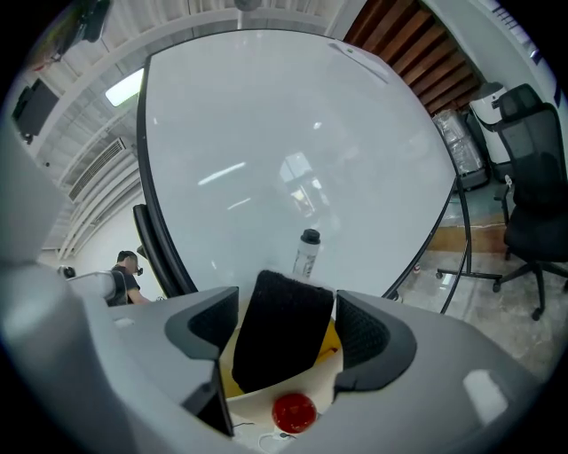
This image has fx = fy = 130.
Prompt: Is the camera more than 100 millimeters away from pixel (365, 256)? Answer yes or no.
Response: Yes

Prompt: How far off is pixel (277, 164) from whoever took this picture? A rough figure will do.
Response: About 172 millimeters

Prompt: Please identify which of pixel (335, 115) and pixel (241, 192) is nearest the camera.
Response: Pixel (241, 192)

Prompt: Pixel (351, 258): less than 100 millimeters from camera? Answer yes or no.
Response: No

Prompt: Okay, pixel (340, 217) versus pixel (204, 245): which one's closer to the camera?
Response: Pixel (204, 245)

